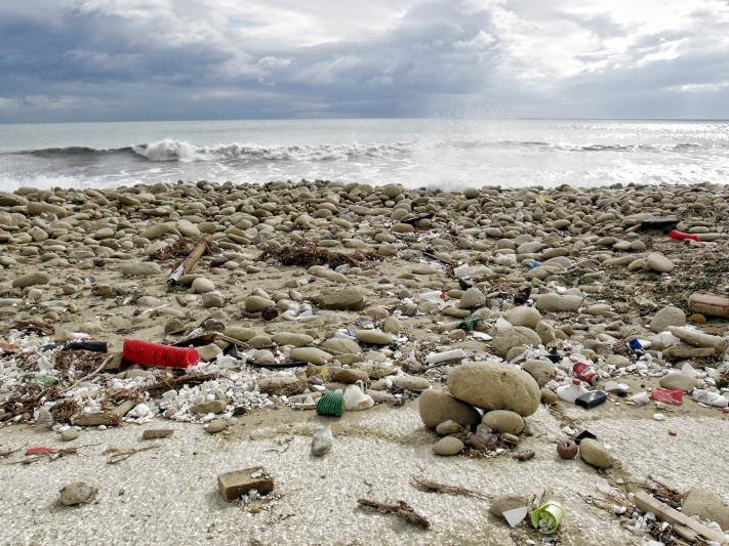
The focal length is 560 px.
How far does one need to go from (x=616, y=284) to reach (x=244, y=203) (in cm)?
686

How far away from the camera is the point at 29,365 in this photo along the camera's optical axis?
3.78 m

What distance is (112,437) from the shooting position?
9.45 feet

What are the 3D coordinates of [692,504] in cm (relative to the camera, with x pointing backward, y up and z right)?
(-223, -93, 132)

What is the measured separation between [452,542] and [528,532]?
30 centimetres

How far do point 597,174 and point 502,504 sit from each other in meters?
15.8

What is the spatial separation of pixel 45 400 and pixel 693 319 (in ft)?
15.4

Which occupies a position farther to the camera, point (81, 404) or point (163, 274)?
point (163, 274)

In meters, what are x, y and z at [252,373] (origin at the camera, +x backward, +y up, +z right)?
(-3.63, -0.65, -0.73)

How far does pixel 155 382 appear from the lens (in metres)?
3.46

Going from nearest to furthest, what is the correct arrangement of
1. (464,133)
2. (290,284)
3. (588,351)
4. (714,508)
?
1. (714,508)
2. (588,351)
3. (290,284)
4. (464,133)

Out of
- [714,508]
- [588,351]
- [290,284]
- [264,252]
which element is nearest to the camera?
[714,508]

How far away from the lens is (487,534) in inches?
83.3

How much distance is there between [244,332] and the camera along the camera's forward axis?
4.20 metres

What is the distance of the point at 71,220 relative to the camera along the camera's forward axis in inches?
350

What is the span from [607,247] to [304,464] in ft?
19.0

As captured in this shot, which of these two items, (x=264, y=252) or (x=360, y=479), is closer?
(x=360, y=479)

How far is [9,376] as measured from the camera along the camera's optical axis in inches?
144

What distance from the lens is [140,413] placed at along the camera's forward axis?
3112 millimetres

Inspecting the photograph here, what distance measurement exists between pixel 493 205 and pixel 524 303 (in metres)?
5.46

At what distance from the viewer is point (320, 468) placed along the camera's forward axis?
2554 mm

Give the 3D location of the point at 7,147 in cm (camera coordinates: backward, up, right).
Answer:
(-2390, 540, -1527)

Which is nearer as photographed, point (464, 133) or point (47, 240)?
point (47, 240)
